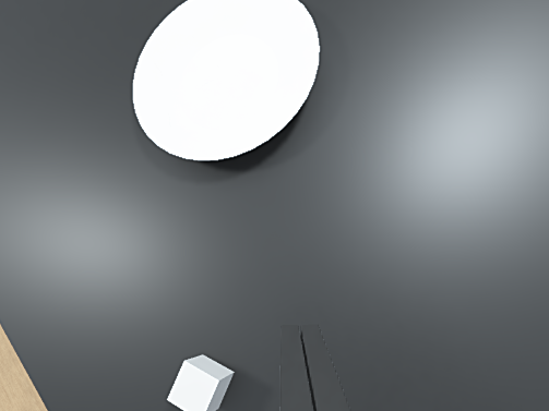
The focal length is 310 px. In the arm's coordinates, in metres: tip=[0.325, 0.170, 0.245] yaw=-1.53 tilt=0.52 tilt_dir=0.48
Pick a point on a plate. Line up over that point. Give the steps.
Plate: pixel (226, 71)
Spot straight below the gripper: (326, 326)
Gap right in the picture ≈ -0.087 m
Gap up in the picture ≈ 0.256 m
Picture right, in the arm's axes = (cos(yaw), sin(yaw)) = (cos(-1.53), sin(-1.53)) = (0.041, -0.999)
Picture up, in the arm's axes = (-sin(yaw), cos(yaw)) = (0.999, 0.041)
Move = gap right · picture right + gap up · picture up = -0.087 · (0.041, -0.999) + 0.256 · (0.999, 0.041) = (0.252, 0.097) m
Goal = tip + move = (0.325, 0.170) + (0.252, 0.097) = (0.577, 0.267) m
Distance to move = √(0.252² + 0.097²) = 0.270 m
Lined up before moving (within 0.02 m)? 0.270 ≥ 0.02, so no
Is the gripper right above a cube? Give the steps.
Cube: pixel (200, 386)
Spot straight below the gripper: (326, 326)
Gap right in the picture ≈ -0.096 m
Gap up in the picture ≈ -0.042 m
Picture right, in the arm's axes = (cos(yaw), sin(yaw)) = (cos(-1.53), sin(-1.53)) = (0.041, -0.999)
Picture up, in the arm's axes = (-sin(yaw), cos(yaw)) = (0.999, 0.041)
Move = gap right · picture right + gap up · picture up = -0.096 · (0.041, -0.999) + (-0.042) · (0.999, 0.041) = (-0.046, 0.094) m
Goal = tip + move = (0.325, 0.170) + (-0.046, 0.094) = (0.279, 0.264) m
Distance to move = √((-0.046)² + 0.094²) = 0.105 m
Lined up (within 0.02 m)? 0.105 ≥ 0.02, so no
